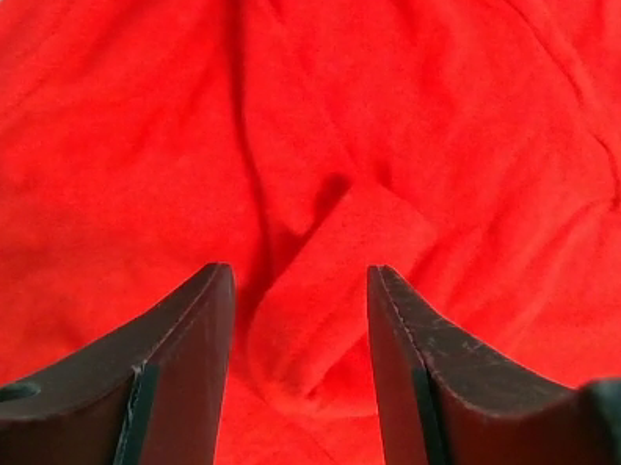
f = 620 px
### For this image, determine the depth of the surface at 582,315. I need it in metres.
0.263m

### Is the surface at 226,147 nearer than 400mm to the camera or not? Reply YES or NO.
YES

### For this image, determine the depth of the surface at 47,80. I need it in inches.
7.2in

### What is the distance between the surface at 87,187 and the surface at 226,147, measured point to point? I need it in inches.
1.8in

